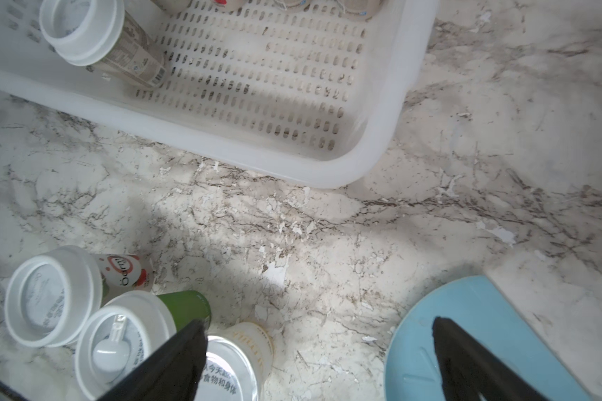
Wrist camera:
If the arm reached for the image centre instead of the yogurt jar at (60,286), which way would it need to shift to reach the yogurt jar at (60,286), right or left? Left
With a left-right mirroring error, which side of the gripper would the yogurt jar at (60,286) show up on in the camera image, left or right? Right
